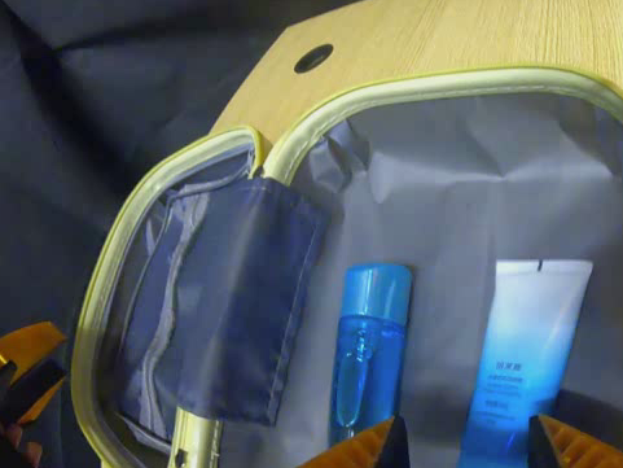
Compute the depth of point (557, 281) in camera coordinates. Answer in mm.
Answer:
approximately 160 mm
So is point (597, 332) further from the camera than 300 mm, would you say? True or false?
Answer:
false
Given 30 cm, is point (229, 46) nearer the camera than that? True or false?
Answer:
false
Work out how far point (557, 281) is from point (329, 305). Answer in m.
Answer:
approximately 0.135 m
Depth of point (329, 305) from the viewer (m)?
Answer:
approximately 0.250 m
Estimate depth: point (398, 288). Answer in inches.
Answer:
approximately 8.7 in
